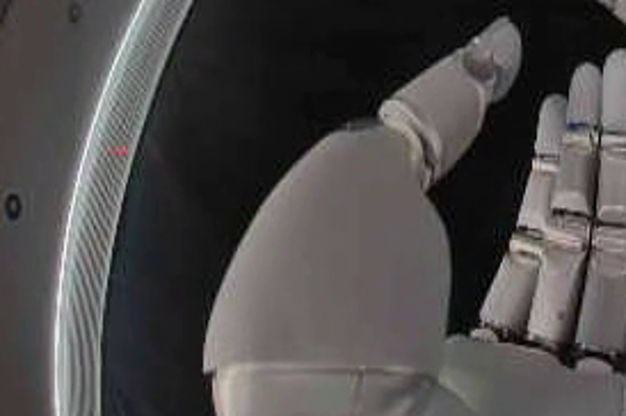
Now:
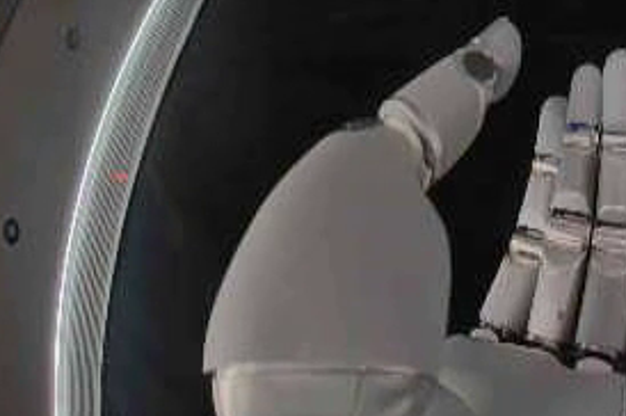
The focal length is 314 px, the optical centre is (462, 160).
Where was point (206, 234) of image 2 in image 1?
[207, 205]
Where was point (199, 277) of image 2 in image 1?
[200, 247]
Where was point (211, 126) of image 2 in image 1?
[212, 100]
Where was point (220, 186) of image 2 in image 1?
[221, 158]
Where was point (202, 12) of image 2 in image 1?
out of view
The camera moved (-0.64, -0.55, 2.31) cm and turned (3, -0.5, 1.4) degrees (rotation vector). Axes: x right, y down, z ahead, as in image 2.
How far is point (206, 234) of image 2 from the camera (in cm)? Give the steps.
Match in image 1: (207, 205)
Lens distortion: too large to triangulate
Depth by eye ≈ 60.6 cm
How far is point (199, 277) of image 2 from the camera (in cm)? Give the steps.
Match in image 1: (200, 247)
Lens distortion: too large to triangulate
Depth by eye ≈ 56.2 cm
